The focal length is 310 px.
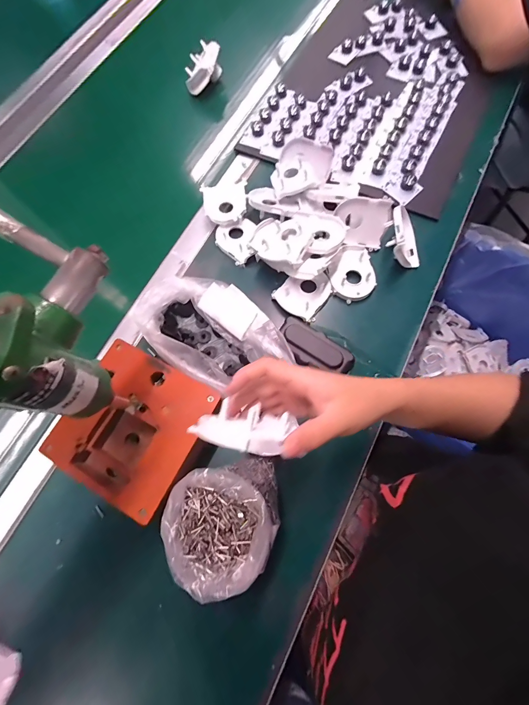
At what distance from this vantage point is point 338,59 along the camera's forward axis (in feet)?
1.893

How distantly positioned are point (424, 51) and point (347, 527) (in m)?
0.804

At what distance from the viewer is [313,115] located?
0.523 m

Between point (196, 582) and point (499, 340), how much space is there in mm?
857

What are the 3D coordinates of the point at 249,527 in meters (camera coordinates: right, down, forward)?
(-0.015, 0.168, 0.292)

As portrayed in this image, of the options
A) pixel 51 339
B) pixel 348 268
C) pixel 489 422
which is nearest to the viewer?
pixel 51 339

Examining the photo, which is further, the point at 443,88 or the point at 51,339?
the point at 443,88

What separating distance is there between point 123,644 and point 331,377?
0.450 metres

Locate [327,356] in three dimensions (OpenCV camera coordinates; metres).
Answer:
(0.082, 0.005, 0.395)

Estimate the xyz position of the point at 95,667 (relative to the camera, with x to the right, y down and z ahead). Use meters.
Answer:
(-0.201, 0.376, 0.365)

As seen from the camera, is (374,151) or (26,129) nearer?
(374,151)

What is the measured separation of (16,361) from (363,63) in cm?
75.3

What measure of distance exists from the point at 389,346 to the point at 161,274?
0.358 metres

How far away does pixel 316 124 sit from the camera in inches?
20.72

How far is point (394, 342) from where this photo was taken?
1.404 ft

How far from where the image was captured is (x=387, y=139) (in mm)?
503

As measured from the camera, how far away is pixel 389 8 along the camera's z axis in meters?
0.598

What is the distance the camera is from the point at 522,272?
61.2cm

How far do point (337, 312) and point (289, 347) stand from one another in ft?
0.307

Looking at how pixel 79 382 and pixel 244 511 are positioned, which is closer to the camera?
pixel 79 382

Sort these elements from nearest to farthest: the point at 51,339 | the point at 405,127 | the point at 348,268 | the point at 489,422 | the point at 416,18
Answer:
the point at 51,339 → the point at 489,422 → the point at 348,268 → the point at 405,127 → the point at 416,18

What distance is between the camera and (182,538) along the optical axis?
300mm

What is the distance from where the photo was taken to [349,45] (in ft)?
1.877
